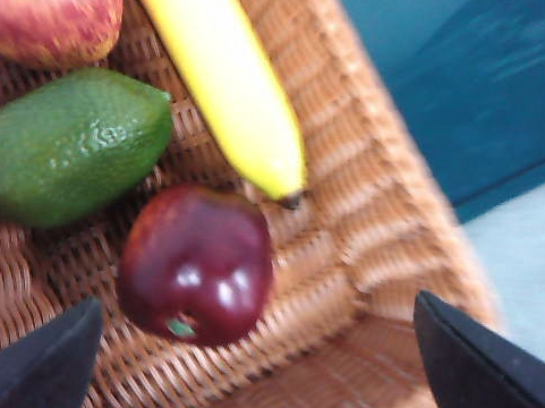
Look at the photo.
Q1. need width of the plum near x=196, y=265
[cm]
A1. 5.9 cm.

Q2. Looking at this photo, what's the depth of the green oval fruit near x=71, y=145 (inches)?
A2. 7.8 in.

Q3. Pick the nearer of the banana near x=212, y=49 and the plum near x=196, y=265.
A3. The plum.

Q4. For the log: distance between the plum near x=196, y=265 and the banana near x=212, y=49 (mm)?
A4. 98 mm.

